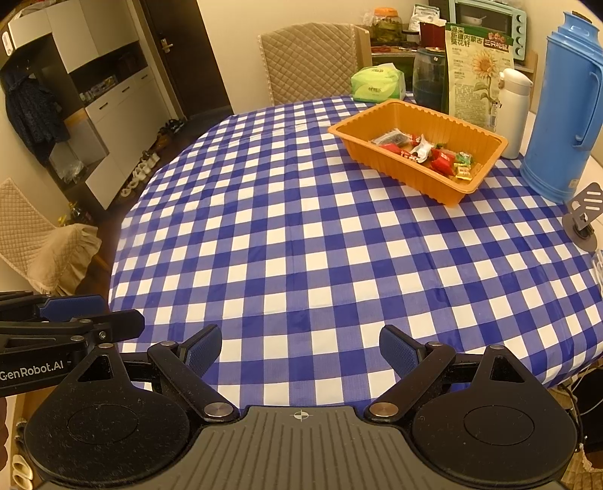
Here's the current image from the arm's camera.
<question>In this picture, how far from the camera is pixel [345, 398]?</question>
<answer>10.2 in</answer>
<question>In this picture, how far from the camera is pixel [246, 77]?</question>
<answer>51.2 in</answer>
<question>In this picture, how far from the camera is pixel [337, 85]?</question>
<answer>44.2 in</answer>
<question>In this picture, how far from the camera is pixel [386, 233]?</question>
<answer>14.9 in</answer>
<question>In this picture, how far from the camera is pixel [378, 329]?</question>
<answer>11.7 in</answer>
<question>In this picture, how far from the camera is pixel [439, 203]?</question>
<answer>15.6 in</answer>
